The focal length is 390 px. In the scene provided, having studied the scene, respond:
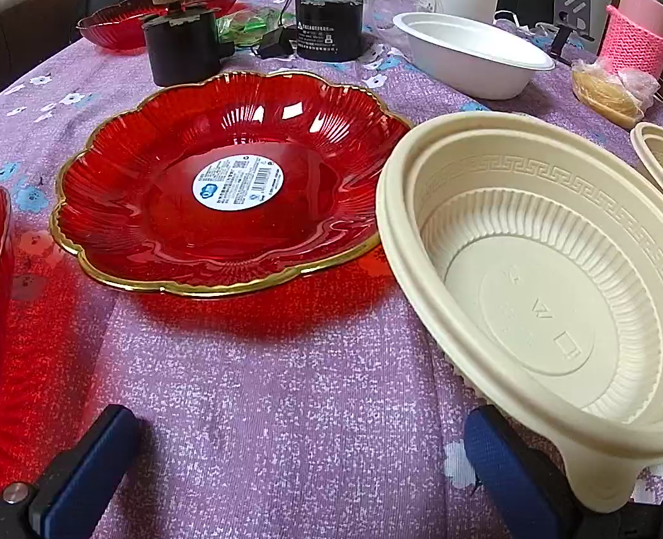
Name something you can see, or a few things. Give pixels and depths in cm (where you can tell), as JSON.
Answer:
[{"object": "purple flowered tablecloth", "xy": [305, 376], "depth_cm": 11.8}, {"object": "red plate", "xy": [229, 187], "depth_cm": 17.4}, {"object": "pink flask", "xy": [645, 29]}, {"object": "ribbed cream bowl", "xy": [556, 300], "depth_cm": 14.2}]

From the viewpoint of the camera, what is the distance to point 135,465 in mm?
94

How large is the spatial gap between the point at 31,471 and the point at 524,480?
0.468ft

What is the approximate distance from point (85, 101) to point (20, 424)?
0.262 m

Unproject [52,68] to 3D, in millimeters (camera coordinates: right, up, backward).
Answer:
(-317, 244, -320)

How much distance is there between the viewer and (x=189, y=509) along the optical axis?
0.088 m

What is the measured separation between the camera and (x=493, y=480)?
0.084 metres

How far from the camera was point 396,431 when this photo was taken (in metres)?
0.108

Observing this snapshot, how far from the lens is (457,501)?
9.4 centimetres

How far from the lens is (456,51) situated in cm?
21.7

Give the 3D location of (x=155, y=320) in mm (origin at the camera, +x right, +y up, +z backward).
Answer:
(-63, -18, -127)

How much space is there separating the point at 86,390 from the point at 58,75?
38.6 centimetres

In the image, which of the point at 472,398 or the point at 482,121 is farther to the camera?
the point at 482,121

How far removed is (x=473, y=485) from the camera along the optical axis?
0.319ft

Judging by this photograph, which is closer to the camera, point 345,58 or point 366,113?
point 366,113

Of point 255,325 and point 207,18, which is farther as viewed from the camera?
point 207,18

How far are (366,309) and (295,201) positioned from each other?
6.2 centimetres

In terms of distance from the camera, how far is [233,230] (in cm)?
15.7
